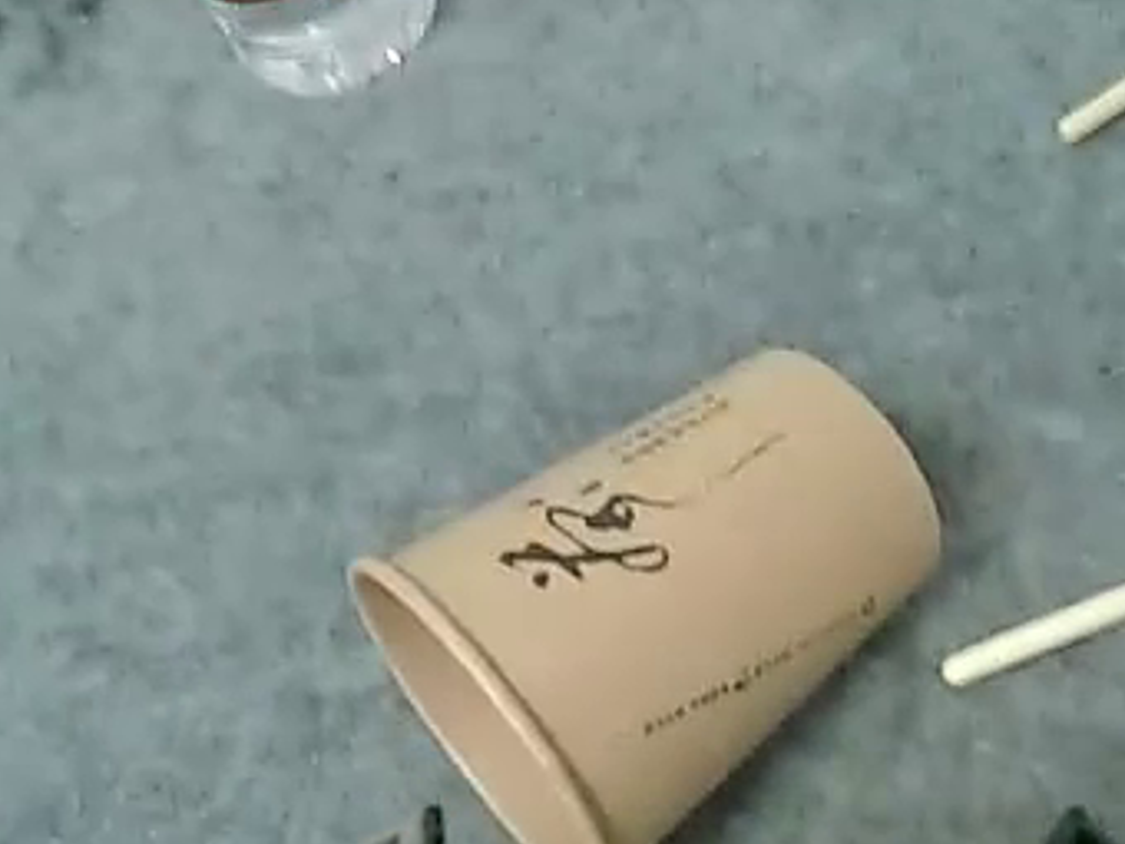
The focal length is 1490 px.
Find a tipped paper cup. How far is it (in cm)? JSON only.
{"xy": [653, 613], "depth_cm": 24.2}
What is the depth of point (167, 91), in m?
0.457
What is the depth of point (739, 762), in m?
0.261
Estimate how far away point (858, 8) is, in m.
0.384
